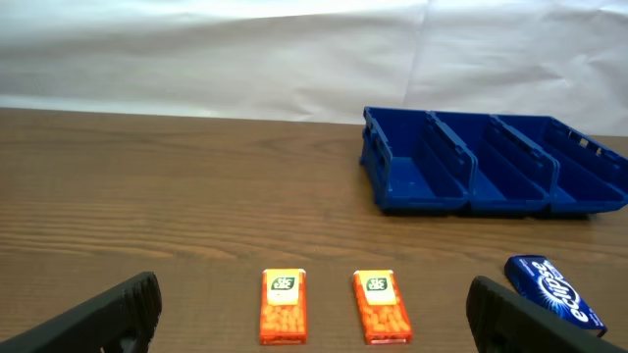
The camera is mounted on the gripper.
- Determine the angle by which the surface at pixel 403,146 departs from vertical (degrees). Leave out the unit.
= 2
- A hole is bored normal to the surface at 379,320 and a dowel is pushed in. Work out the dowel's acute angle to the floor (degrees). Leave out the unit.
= 83
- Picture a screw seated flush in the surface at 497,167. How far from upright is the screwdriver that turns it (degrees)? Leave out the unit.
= 88
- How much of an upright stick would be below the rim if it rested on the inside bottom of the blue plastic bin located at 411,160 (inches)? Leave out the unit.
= 3
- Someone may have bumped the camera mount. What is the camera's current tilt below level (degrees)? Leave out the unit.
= 33
